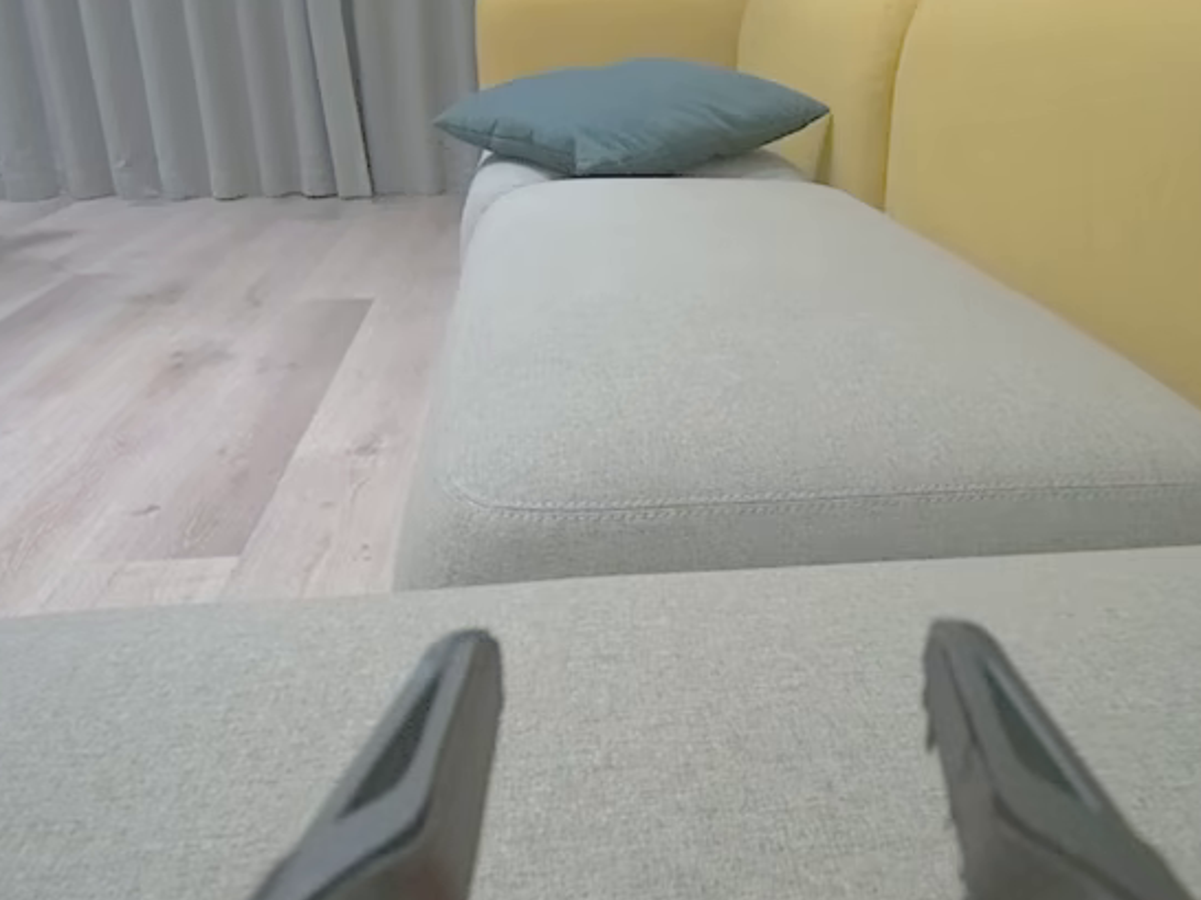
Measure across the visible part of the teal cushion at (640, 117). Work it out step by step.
Actual size ≈ 63.8 cm
Edges: (441, 117), (819, 117)
Size in pixels = 819 − 441 = 378 px
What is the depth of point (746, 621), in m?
0.425
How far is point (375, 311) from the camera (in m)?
2.270
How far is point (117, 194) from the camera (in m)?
3.436
